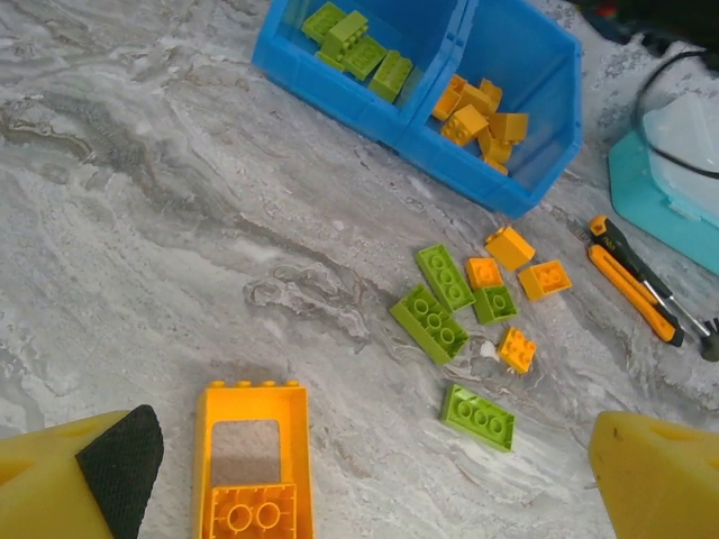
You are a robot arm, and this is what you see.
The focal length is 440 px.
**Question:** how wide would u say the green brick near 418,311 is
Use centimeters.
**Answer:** I'd put it at 3.7 cm.

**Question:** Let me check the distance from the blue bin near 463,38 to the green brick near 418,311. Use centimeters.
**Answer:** approx 25.6 cm

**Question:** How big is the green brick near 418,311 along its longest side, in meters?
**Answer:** It measures roughly 0.063 m.

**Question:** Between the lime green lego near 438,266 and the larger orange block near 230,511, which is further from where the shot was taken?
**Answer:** The lime green lego.

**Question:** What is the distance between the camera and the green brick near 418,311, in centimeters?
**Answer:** The green brick near 418,311 sits about 36.1 cm away.

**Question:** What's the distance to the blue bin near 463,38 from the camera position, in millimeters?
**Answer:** It's about 405 mm away.

